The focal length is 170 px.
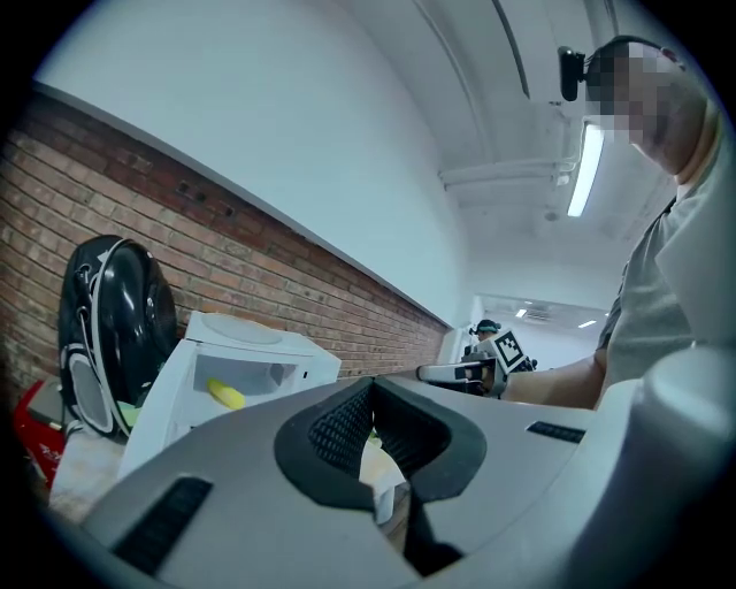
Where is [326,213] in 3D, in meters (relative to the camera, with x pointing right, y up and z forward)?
(-0.173, 0.325, 0.653)

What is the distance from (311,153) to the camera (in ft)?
1.788

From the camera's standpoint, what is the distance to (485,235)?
249.8 centimetres

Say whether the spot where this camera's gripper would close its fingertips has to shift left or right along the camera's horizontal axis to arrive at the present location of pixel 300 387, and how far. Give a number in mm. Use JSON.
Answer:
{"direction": "left", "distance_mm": 220}

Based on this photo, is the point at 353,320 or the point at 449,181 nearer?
the point at 353,320

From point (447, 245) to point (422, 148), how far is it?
1.015 metres

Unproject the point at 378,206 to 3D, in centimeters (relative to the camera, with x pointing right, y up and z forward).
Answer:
(5.3, 47.5, 88.3)

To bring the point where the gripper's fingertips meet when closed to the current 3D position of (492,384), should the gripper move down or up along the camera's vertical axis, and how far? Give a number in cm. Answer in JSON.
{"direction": "down", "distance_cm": 9.3}

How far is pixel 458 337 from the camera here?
101.78 inches

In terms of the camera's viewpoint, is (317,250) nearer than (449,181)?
Yes

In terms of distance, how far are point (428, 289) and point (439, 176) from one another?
45.25 inches

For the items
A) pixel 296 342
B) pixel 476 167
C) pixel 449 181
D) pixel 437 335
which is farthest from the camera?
pixel 437 335

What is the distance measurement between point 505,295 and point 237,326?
10.248ft

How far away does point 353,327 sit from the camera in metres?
1.054

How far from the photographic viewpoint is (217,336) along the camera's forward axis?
32.5cm

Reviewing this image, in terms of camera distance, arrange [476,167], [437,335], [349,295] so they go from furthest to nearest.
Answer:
[437,335], [476,167], [349,295]

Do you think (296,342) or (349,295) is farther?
(349,295)

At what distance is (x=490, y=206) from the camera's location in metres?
1.897

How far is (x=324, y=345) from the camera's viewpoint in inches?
35.59

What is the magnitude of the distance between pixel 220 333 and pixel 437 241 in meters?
1.687

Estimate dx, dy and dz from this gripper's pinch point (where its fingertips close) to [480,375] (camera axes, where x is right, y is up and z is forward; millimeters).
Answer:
(177, -83, 135)

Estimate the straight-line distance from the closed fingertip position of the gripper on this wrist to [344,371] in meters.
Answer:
1.040

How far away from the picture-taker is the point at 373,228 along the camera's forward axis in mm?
872

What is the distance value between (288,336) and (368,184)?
799 millimetres

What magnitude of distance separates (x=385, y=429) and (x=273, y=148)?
0.748 m

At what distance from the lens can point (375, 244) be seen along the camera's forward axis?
0.903m

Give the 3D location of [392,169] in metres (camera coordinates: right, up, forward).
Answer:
(0.144, 0.759, 0.924)
